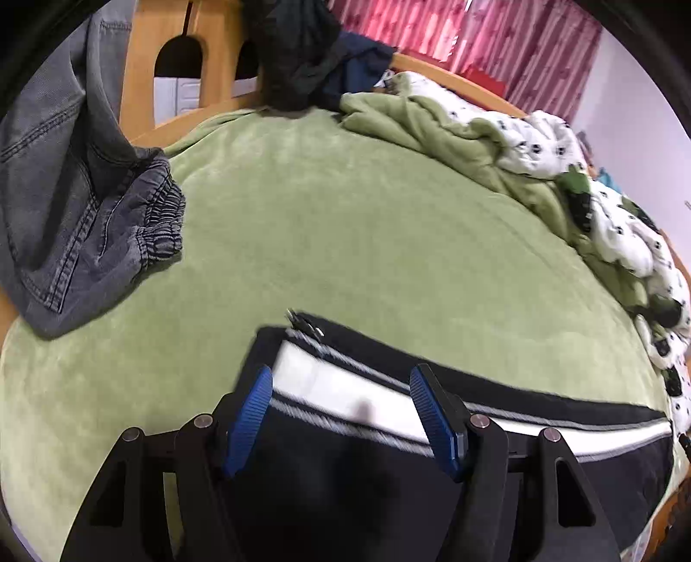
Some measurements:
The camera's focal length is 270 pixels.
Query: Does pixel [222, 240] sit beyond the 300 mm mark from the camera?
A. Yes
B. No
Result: B
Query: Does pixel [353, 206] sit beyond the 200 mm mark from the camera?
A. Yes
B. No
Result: A
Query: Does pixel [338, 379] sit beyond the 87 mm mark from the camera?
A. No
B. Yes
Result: B
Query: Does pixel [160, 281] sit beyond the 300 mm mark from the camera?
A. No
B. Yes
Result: A
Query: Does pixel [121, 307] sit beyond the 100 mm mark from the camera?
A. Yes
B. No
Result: A
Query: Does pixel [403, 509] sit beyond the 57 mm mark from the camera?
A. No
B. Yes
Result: B
